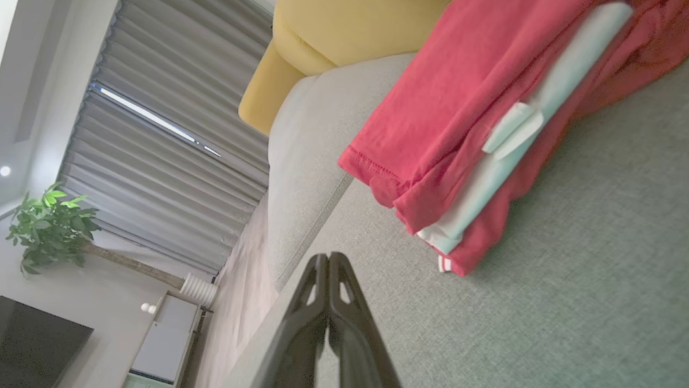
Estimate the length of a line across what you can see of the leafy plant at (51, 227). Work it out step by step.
Physical span: about 67.1 cm
Endpoints: (45, 190), (58, 261)
Span in the image = sqrt((58 - 45)^2 + (261 - 190)^2) = 72 px
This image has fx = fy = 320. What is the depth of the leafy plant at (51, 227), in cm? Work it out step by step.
Depth = focal length * physical span / span in the image = 320 * 67.1 / 72 = 298.2 cm
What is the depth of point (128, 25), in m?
2.952
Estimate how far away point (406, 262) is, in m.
0.224
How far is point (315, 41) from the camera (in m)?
1.241
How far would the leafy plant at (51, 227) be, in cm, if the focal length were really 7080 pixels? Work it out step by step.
Depth = focal length * physical span / span in the image = 7080 * 67.1 / 72 = 6598.2 cm
